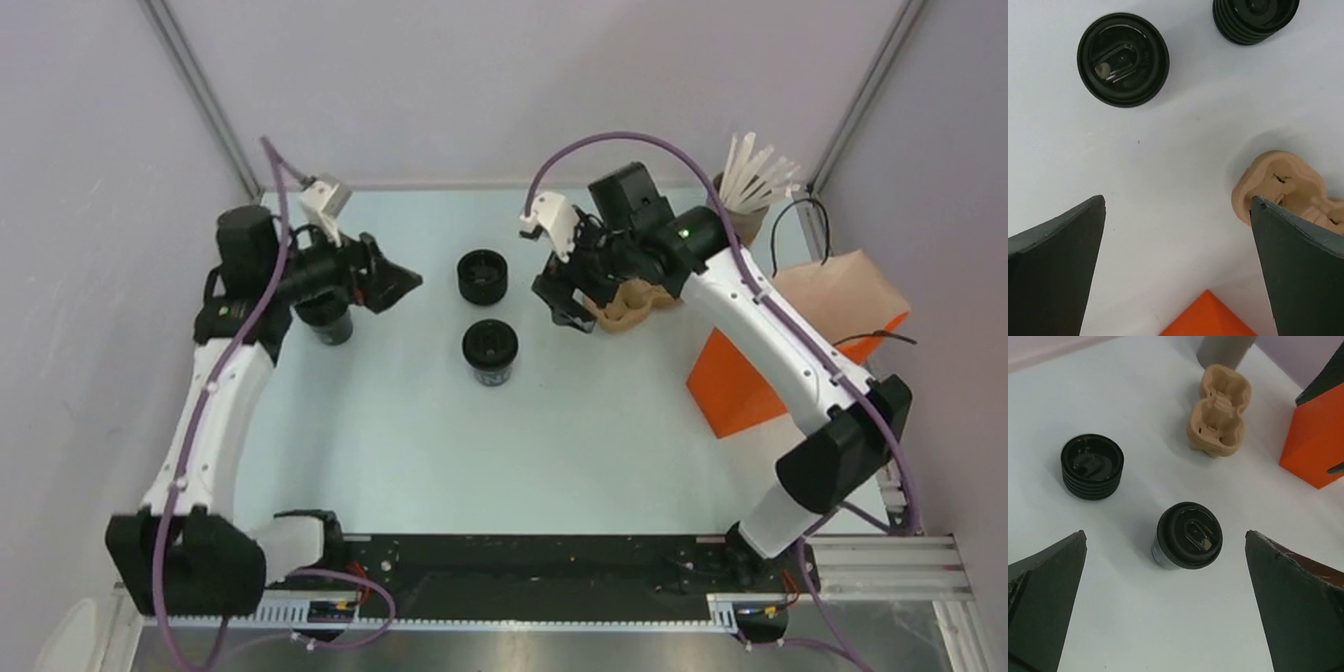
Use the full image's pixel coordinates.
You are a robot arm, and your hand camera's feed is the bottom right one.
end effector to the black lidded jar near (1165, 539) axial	0.101 meters.
